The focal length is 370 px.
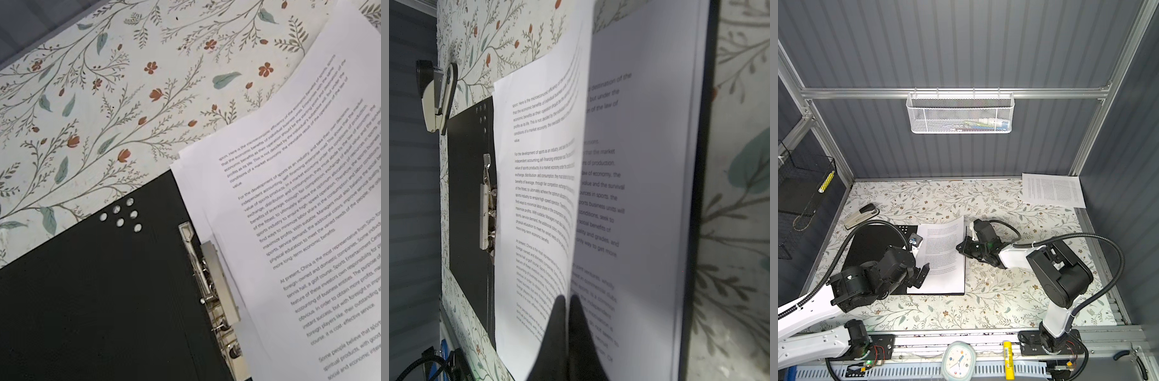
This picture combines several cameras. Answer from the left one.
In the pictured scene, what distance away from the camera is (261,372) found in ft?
0.873

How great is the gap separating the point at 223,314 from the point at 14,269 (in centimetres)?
23.3

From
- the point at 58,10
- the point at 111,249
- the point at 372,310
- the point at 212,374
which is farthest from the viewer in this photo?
the point at 58,10

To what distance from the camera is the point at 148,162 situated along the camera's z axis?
0.409 meters

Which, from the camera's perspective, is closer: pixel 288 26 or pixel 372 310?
pixel 372 310

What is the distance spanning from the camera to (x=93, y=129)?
464 millimetres

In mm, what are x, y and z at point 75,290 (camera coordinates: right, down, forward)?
(-101, 89, 381)

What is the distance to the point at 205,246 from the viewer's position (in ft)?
1.037

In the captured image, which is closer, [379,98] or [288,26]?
[379,98]

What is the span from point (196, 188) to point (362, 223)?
0.156 m

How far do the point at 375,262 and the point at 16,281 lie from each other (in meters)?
0.348

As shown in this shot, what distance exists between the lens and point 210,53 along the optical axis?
0.434m

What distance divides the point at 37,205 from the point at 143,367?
0.715 ft

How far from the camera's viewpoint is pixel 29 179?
476 mm

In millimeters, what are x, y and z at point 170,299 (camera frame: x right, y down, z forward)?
(-15, 89, 331)

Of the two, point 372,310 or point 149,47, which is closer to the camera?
point 372,310

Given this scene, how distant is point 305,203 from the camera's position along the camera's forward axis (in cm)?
30.5

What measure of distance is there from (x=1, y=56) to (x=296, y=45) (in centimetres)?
44.4

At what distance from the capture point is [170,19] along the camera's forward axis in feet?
1.596

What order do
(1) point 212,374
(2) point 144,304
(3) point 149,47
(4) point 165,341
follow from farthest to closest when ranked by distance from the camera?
(3) point 149,47
(2) point 144,304
(4) point 165,341
(1) point 212,374

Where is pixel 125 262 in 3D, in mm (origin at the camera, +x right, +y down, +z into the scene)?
(-56, 63, 369)

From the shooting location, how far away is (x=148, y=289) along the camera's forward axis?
345mm
